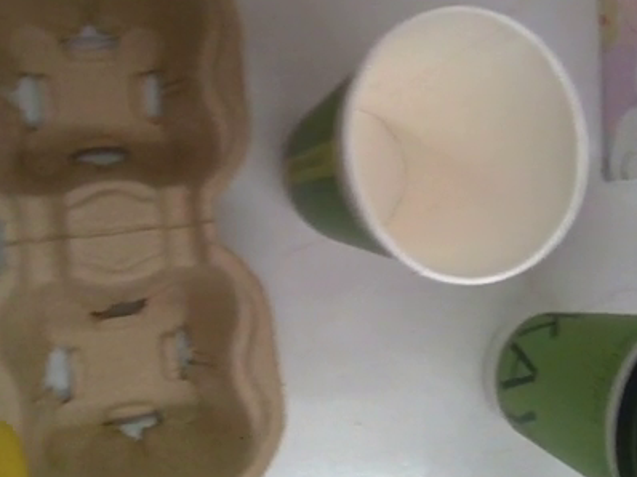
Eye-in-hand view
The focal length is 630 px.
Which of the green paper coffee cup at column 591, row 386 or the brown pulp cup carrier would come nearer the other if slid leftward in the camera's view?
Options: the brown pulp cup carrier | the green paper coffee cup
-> the green paper coffee cup
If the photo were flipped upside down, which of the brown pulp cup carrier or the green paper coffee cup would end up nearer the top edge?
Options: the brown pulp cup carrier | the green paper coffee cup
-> the green paper coffee cup
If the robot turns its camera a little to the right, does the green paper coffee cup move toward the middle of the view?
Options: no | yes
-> yes
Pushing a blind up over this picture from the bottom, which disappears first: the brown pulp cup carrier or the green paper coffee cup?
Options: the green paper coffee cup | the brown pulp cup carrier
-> the green paper coffee cup
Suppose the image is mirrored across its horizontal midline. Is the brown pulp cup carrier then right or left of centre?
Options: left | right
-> left
